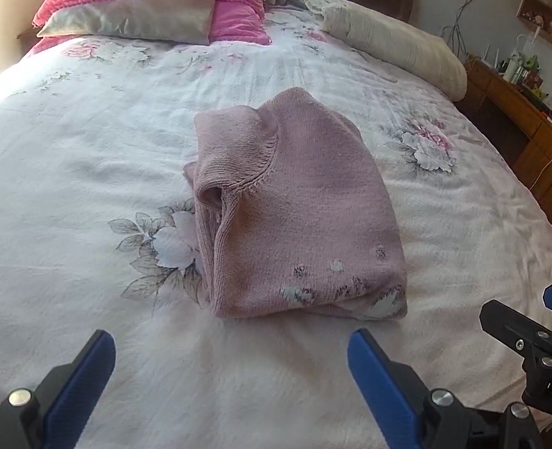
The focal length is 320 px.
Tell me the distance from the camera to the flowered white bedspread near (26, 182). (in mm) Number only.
293
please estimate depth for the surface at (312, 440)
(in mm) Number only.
217
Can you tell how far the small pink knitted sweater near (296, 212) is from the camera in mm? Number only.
305
